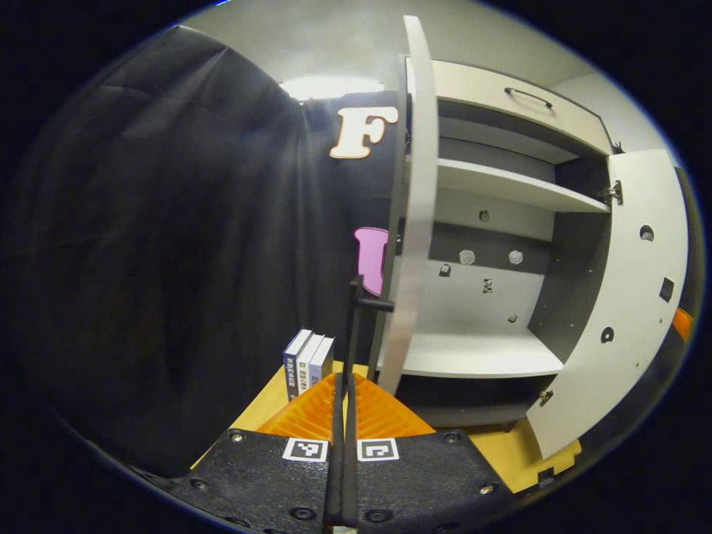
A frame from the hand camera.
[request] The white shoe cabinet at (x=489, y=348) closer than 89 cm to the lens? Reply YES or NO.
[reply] YES
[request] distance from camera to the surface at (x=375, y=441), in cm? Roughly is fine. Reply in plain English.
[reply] Looking through the camera, the surface at (x=375, y=441) is about 6 cm away.
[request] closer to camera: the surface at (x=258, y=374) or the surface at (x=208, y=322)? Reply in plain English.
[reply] Between the surface at (x=258, y=374) and the surface at (x=208, y=322), the one that comes first in depth is the surface at (x=208, y=322).
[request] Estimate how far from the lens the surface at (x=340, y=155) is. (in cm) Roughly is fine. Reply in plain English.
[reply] From where the picture was taken, the surface at (x=340, y=155) is about 84 cm away.
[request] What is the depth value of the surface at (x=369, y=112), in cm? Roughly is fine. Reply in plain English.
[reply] In this image, the depth of the surface at (x=369, y=112) is roughly 78 cm.
